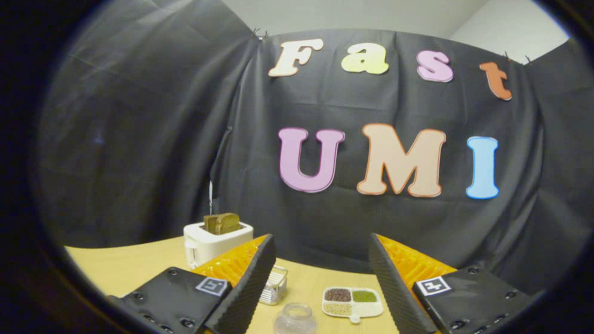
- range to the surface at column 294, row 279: 471 mm
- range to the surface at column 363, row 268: 671 mm
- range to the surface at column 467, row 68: 559 mm
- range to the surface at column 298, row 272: 513 mm
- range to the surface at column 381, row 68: 738 mm
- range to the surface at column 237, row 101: 1053 mm
